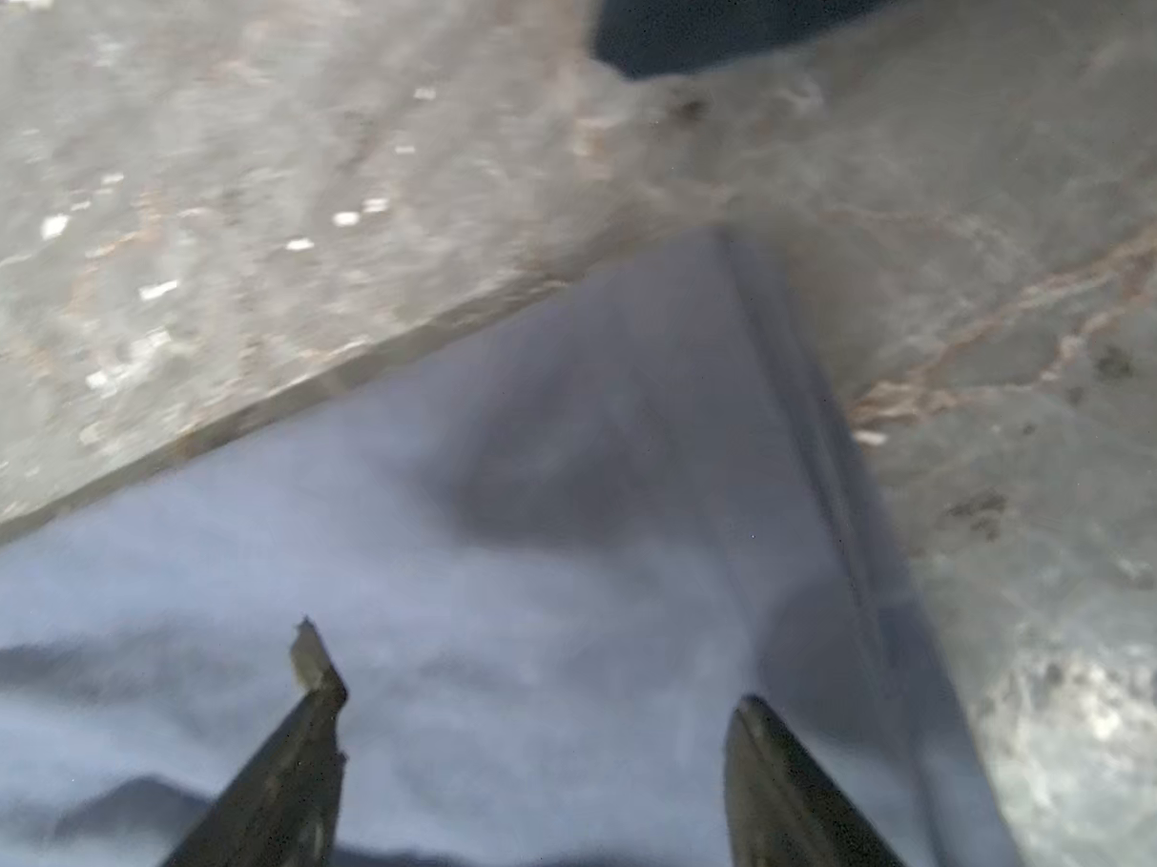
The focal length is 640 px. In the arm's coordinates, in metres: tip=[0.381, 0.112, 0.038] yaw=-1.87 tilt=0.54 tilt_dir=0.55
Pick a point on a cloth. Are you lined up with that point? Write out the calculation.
Cloth: at (569, 532)
Where the gripper would land: (595, 626)
Offset right in the picture ≈ -0.005 m
Offset up in the picture ≈ 0.016 m
Picture right, in the arm's axes = (cos(yaw), sin(yaw)) = (cos(-1.87), sin(-1.87)) = (-0.295, -0.956)
Picture up, in the arm's axes = (-sin(yaw), cos(yaw)) = (0.956, -0.295)
Move = offset right × picture right + offset up × picture up = -0.005 × (-0.295, -0.956) + 0.016 × (0.956, -0.295) = (0.017, 0.000) m
Target = tip + move = (0.381, 0.112) + (0.017, 0.000) = (0.398, 0.112) m
Length of the move = √(0.017² + 0.000²) = 0.017 m
Lined up (within 0.02 m)? 0.017 < 0.02, so yes
